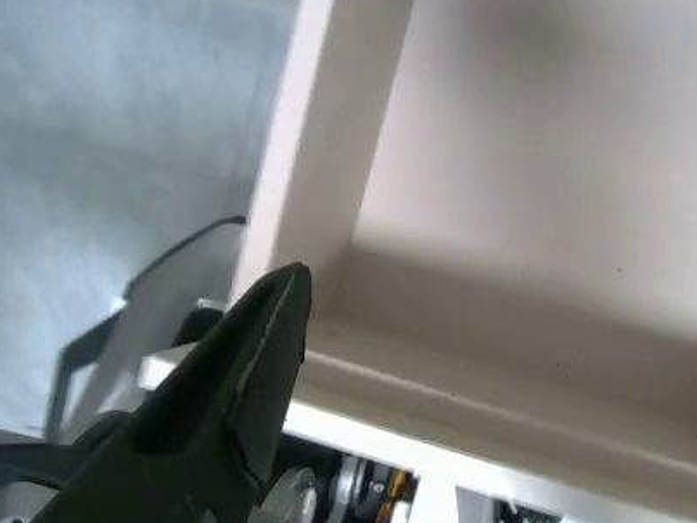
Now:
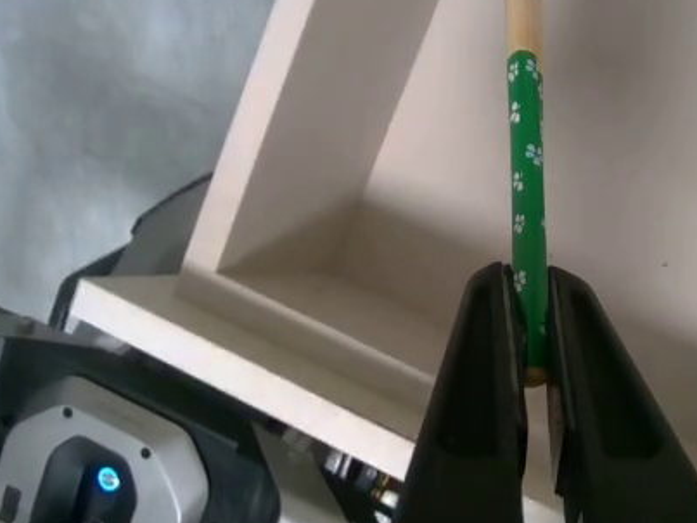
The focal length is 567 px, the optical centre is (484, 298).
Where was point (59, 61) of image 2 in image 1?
[13, 136]
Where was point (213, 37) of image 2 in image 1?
[167, 96]
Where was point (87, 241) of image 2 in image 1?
[67, 309]
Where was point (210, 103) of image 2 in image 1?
[172, 159]
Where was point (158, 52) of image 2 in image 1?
[113, 117]
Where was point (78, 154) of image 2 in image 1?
[45, 225]
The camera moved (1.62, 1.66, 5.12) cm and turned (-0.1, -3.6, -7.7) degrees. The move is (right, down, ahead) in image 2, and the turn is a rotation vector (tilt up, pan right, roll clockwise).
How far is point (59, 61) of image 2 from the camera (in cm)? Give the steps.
In image 1: (13, 136)
Lens distortion: small
With the camera's turn undone = (13, 136) rotated by (0.1, 3.6, 7.7) degrees = (94, 86)
Shift in x = 94 - 59 = 35 px
Pixels from centre = 94 - 484 = -390 px
Depth = (focal length · move right - pixels from centre · move ahead) / shift = (567 · 1.62 - (-390) · 5.12) / 35 = (918.54 - (-1996.8)) / 35 = 2915.34 / 35 = 83.3 cm
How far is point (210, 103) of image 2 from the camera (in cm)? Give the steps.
In image 1: (172, 159)
Lens distortion: small
With the camera's turn undone = (172, 159) rotated by (0.1, 3.6, 7.7) degrees = (237, 125)
Shift in x = 237 - 210 = 27 px
Pixels from centre = 237 - 484 = -247 px
Depth = (focal length · move right - pixels from centre · move ahead) / shift = (567 · 1.62 - (-247) · 5.12) / 27 = (918.54 - (-1264.64)) / 27 = 2183.18 / 27 = 80.9 cm
